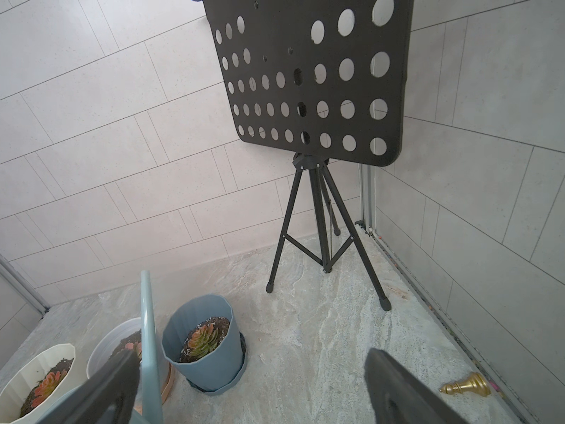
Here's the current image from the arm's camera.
Check whether the surface at (x=271, y=183) lies at a greater depth than the surface at (x=301, y=59).
Yes.
Which of the surface at (x=326, y=351) and the surface at (x=319, y=113) is the camera farther from?
The surface at (x=326, y=351).
From where this photo was taken, how far away is the surface at (x=436, y=95)? [inches] Round it.
Around 17 inches.
What is the true 3D distance from the surface at (x=436, y=95) to the surface at (x=319, y=113)? [inches] Round it.
Around 8 inches.
Report the depth value at the surface at (x=498, y=290). [inches] Round it.
Around 16 inches.
Please report the distance between the lens and the surface at (x=422, y=69). [inches] Round it.
Around 18 inches.
